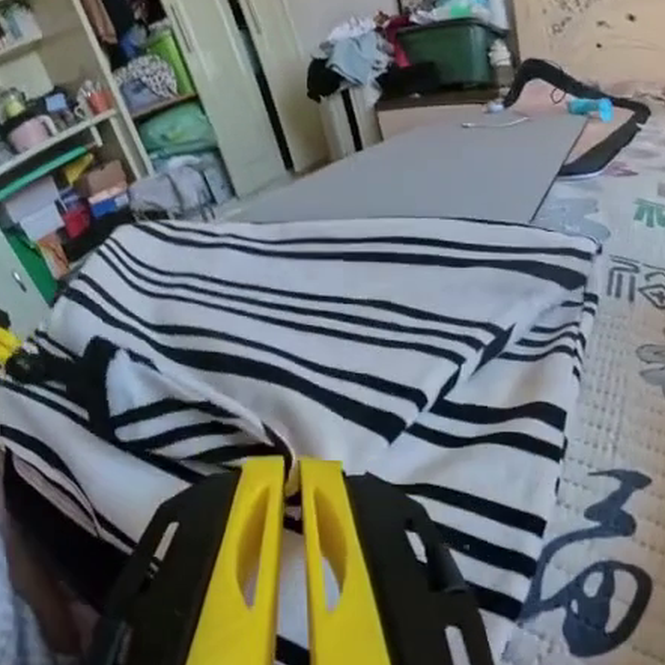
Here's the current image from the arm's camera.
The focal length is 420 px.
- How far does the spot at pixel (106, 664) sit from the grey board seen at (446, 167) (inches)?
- 30.1 inches
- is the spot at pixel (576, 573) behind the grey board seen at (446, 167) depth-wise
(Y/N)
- N
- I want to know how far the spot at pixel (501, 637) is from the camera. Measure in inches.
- 4.9 inches
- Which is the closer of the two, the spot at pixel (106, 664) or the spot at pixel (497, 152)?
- the spot at pixel (106, 664)
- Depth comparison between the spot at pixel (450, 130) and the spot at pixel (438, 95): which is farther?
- the spot at pixel (438, 95)
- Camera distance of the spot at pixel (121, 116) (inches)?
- 82.2 inches
